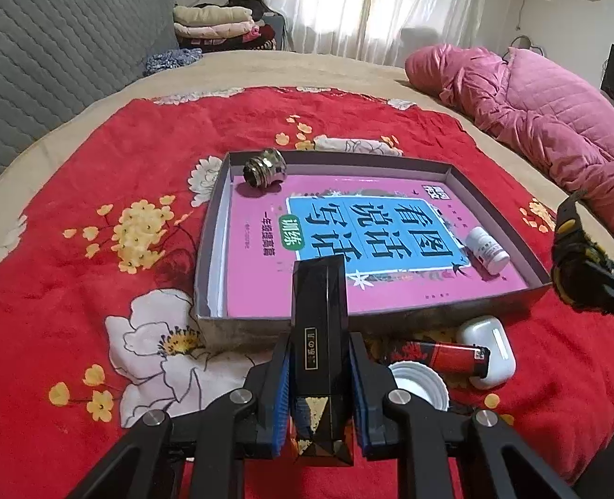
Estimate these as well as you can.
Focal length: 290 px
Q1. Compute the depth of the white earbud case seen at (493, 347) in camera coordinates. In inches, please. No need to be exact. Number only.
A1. 7

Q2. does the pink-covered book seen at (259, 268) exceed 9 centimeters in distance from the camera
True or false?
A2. True.

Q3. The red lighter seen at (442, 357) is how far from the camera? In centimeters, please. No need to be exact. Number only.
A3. 17

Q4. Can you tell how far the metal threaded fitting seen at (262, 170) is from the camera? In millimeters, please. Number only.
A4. 282

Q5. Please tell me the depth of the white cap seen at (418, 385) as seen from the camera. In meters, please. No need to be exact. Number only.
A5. 0.17

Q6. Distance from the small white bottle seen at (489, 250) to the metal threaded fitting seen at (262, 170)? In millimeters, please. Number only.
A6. 235

